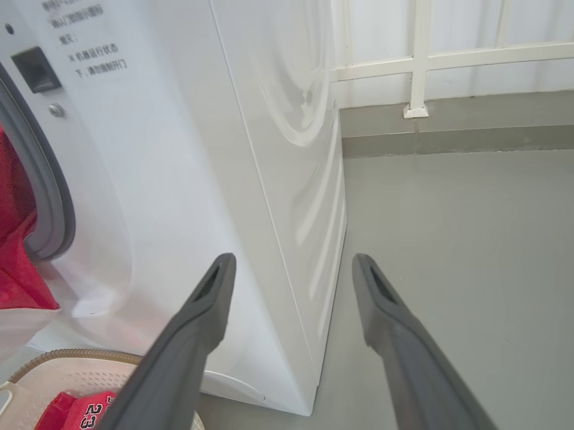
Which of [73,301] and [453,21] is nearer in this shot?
[73,301]

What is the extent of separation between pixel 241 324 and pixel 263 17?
9.91 inches

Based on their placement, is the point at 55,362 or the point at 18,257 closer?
the point at 18,257

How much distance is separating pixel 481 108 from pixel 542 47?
0.705ft

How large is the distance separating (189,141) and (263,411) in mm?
439

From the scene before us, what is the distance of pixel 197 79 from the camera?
0.144 meters

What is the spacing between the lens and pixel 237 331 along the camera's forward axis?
0.269 meters

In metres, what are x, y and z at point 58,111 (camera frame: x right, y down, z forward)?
(-0.143, -0.064, 0.176)

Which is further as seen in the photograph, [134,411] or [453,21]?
[453,21]

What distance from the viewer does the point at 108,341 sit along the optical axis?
1.247 ft

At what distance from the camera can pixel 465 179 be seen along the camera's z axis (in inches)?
31.33

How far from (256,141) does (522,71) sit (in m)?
1.176

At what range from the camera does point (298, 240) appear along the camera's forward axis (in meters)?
0.318

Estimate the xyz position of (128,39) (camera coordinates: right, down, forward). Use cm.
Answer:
(-6.7, -7.5, 12.1)

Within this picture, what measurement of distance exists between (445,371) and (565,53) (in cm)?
116.6

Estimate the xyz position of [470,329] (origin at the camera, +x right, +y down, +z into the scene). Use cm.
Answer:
(30.2, 18.9, 47.4)

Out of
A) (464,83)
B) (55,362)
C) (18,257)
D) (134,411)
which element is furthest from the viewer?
(464,83)

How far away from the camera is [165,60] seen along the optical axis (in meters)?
0.126

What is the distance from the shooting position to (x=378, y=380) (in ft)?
1.437

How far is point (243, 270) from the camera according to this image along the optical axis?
0.209m

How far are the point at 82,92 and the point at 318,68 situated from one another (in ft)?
1.057

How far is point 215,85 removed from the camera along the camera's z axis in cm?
15.8

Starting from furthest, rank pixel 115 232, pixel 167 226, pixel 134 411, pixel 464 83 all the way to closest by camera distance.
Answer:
pixel 464 83
pixel 115 232
pixel 167 226
pixel 134 411
